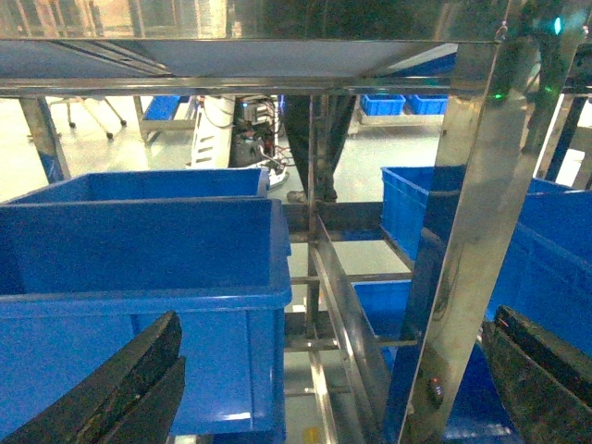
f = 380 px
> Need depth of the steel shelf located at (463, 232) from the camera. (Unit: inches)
8.2 in
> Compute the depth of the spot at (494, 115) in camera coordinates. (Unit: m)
0.174 m
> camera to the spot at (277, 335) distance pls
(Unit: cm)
36.3 cm
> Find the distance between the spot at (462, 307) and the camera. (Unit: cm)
23.9 cm
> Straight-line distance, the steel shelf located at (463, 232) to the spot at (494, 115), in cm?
6.5 cm
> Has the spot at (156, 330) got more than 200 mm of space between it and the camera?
No
